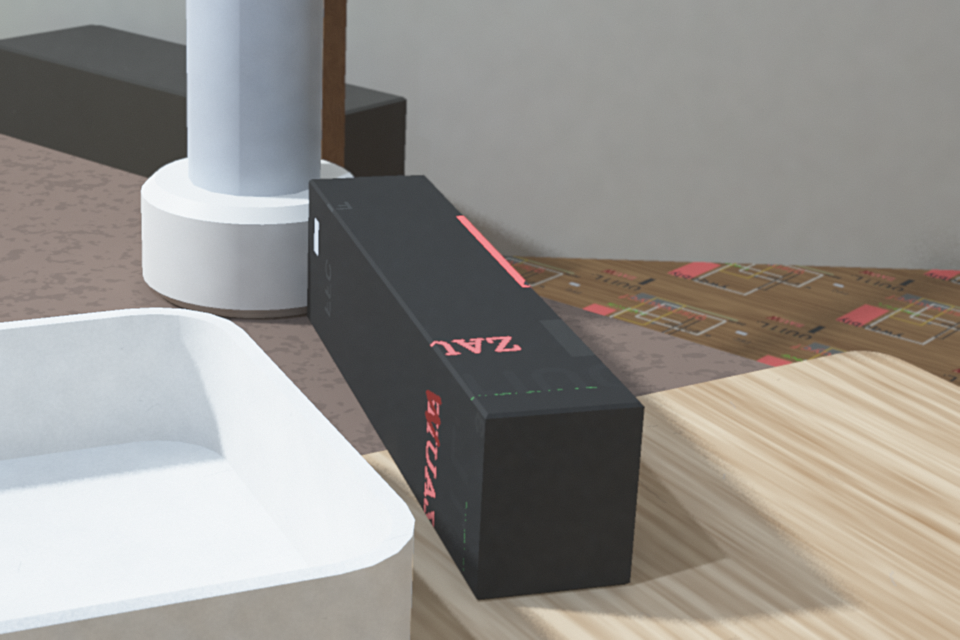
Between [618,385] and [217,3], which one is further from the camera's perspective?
[217,3]

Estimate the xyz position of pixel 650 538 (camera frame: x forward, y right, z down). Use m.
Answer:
(0.437, 0.040, 0.051)

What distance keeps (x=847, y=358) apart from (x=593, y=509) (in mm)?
174

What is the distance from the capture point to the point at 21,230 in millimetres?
632

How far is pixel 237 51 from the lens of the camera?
546 millimetres

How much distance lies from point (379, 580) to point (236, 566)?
75 mm

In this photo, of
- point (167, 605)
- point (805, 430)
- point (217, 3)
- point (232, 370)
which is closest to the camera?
point (167, 605)

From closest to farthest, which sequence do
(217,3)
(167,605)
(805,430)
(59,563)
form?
(167,605), (59,563), (805,430), (217,3)

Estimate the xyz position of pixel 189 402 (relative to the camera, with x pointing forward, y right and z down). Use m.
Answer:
(0.464, -0.072, 0.021)

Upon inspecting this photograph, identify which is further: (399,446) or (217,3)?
(217,3)

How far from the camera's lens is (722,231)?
10.196ft

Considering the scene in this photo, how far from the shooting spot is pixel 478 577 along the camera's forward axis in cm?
40.2

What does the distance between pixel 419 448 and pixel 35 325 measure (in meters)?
0.097

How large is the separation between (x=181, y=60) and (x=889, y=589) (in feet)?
7.951

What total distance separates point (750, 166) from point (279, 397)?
2713 mm

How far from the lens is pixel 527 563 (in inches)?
15.92

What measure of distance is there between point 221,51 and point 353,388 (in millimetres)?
113

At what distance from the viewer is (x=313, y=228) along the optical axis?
1.792 ft

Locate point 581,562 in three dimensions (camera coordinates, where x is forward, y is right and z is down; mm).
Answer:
(408, 22, 53)

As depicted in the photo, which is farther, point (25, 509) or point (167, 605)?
point (25, 509)

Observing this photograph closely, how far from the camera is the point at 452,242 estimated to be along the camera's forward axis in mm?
497

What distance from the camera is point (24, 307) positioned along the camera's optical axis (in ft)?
1.847

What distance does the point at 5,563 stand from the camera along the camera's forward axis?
40.5 centimetres
